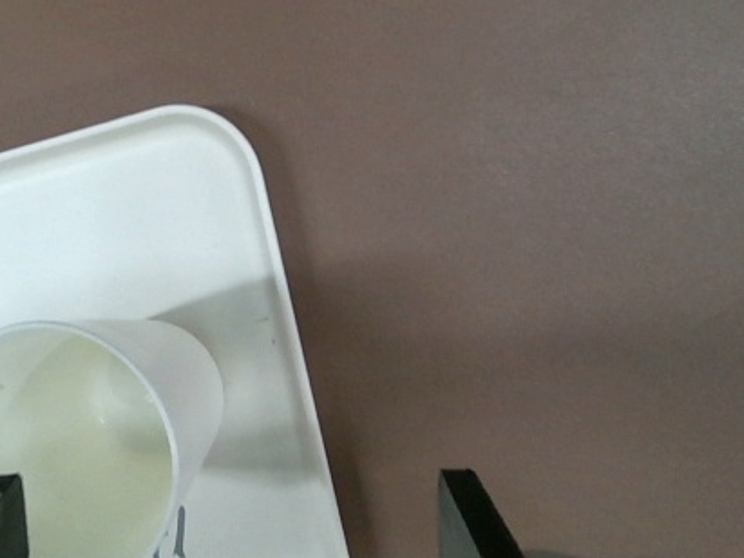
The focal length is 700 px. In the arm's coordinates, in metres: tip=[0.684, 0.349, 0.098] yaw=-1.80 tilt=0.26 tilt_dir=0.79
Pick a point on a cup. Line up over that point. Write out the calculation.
Cup: pixel (102, 410)
Where the gripper would land: (303, 395)
Error right in the image ≈ -0.077 m
Error up in the image ≈ -0.007 m
Image right, in the arm's axes = (cos(yaw), sin(yaw)) = (cos(-1.80), sin(-1.80)) = (-0.227, -0.974)
Image up, in the arm's axes = (-sin(yaw), cos(yaw)) = (0.974, -0.227)
Move = error right * image right + error up * image up = -0.077 * (-0.227, -0.974) + (-0.007) * (0.974, -0.227) = (0.011, 0.077) m
New position = tip + move = (0.684, 0.349) + (0.011, 0.077) = (0.695, 0.426) m
Distance to move = sqrt(0.011^2 + 0.077^2) = 0.078 m
Lined up before the move (within 0.02 m)? 0.078 >= 0.02, so no
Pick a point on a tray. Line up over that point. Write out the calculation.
Tray: pixel (134, 216)
Where the gripper would land: (303, 395)
Error right in the image ≈ -0.066 m
Error up in the image ≈ 0.067 m
Image right, in the arm's axes = (cos(yaw), sin(yaw)) = (cos(-1.80), sin(-1.80)) = (-0.227, -0.974)
Image up, in the arm's axes = (-sin(yaw), cos(yaw)) = (0.974, -0.227)
Move = error right * image right + error up * image up = -0.066 * (-0.227, -0.974) + 0.067 * (0.974, -0.227) = (0.080, 0.049) m
New position = tip + move = (0.684, 0.349) + (0.080, 0.049) = (0.764, 0.398) m
Distance to move = sqrt(0.080^2 + 0.049^2) = 0.094 m
Lined up before the move (within 0.02 m)? 0.094 >= 0.02, so no
